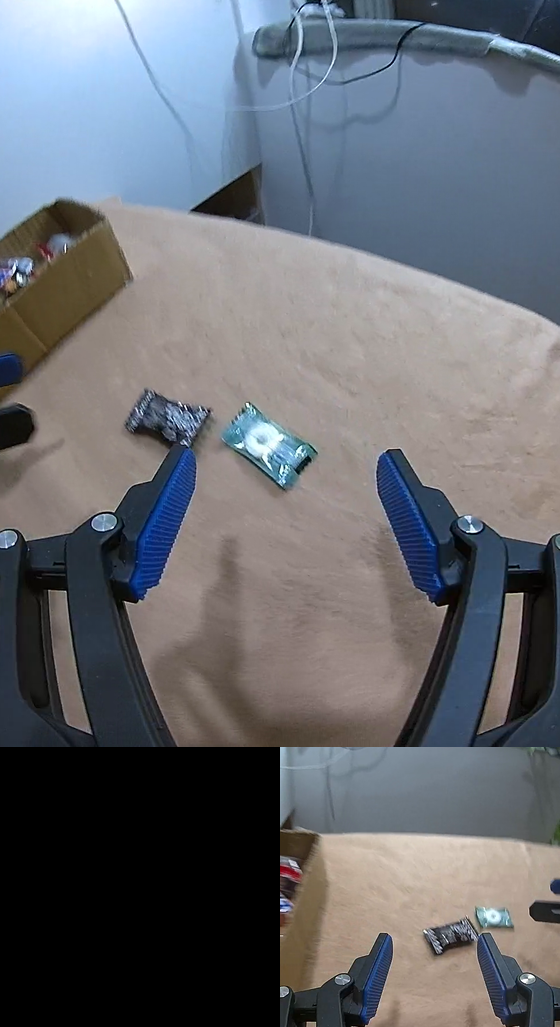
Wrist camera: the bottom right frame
1. Which of the two, the cardboard box at (x=299, y=895) or the green packet at (x=494, y=918), is further from the camera?
the green packet
2. Is the black snack packet at (x=450, y=935) at less than 0.12 metres from the camera? (Y/N)
N
3. Camera distance of the surface at (x=336, y=786)?
0.606 metres
4. So how far away from us is the surface at (x=447, y=853) in this picture?
0.310 metres
5. What distance is the surface at (x=363, y=900) from the camera at?
0.227 metres
6. Let me know the depth of the surface at (x=398, y=823).
0.739 metres
7. What is the depth value of the surface at (x=414, y=968)?
0.182 metres
